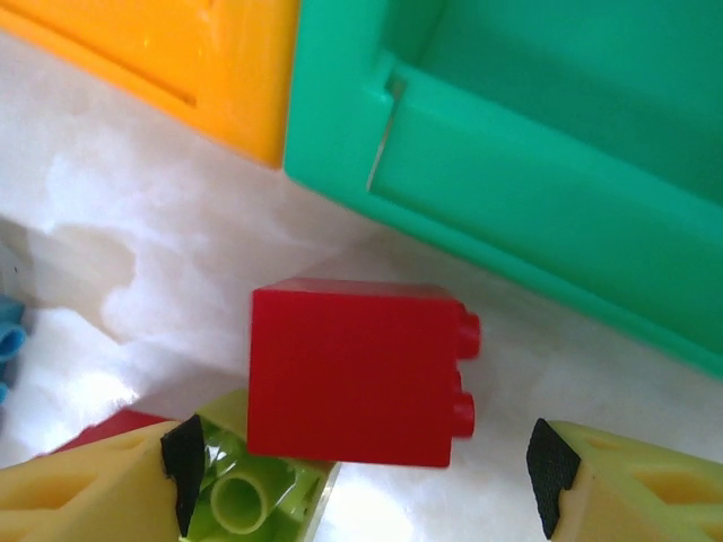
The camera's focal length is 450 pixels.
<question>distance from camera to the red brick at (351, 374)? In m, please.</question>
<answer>The camera is 0.083 m from the red brick at (351, 374).</answer>
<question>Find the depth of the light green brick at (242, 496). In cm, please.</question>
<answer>Estimated at 9.9 cm.</answer>
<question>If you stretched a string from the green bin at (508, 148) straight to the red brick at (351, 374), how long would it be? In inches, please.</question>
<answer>About 1.9 in.</answer>
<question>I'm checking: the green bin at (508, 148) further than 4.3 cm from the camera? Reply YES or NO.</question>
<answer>YES</answer>
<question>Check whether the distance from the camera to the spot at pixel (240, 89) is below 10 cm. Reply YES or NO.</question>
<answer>YES</answer>
